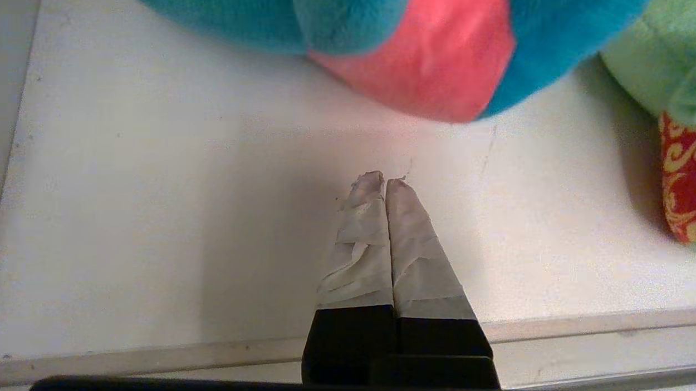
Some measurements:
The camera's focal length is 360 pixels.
Does the camera see the frog at (658, 68) at a greater distance than the point at (174, 330)? (Y/N) Answer: Y.
Depth of the bare shelf at (157, 218) from the viewer (cm)? Tell me briefly. Answer: Approximately 13.7 centimetres.
Is it the point at (653, 156) or the point at (562, 320) that's farther from the camera? Tell me briefly. Answer: My answer is the point at (653, 156).
Calculate the distance from the frog at (658, 68) to the bare shelf at (157, 218). Measure in cm. Tell me briefly. Answer: Roughly 21.8 centimetres in a straight line.
How far away from the viewer does the point at (560, 331) sit (cm)? Tell me briefly. Answer: 15.7 centimetres or so.
Can you measure the point at (174, 330) to the point at (560, 331) (cm)? Tell me briefly. Answer: Close to 15.9 centimetres.
Could you estimate how far the point at (450, 134) is from the camera (cm)? Tell me briefly. Answer: It's 16.7 centimetres away.
is the camera less than 23 centimetres away from the point at (519, 273)
(Y/N) Answer: Y.
